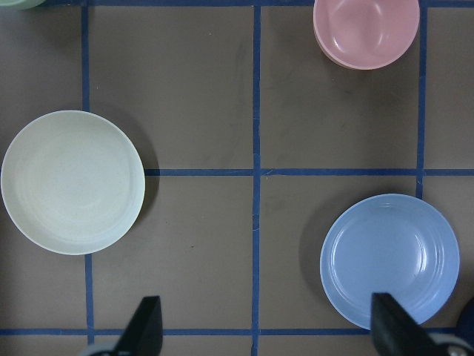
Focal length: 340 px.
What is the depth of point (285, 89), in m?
0.495
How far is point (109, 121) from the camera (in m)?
0.495
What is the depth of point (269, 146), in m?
0.500
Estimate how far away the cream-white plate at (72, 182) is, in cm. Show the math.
True size ≈ 20.0 cm
Opposite edges: (20, 131), (124, 234)
Size in pixels = √((124 − 20)² + (234 − 131)²) = 146 px
Depth = focal length × true size / size in pixels = 340 × 20.0 / 146 = 46.6 cm
